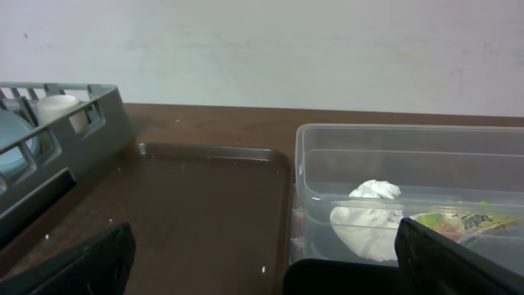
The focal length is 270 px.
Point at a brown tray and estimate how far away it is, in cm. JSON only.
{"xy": [201, 197], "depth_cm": 35.7}
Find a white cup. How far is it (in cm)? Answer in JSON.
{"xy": [55, 106], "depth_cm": 38.9}
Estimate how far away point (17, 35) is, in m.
0.639
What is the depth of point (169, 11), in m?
0.553
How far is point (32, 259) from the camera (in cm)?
27.9
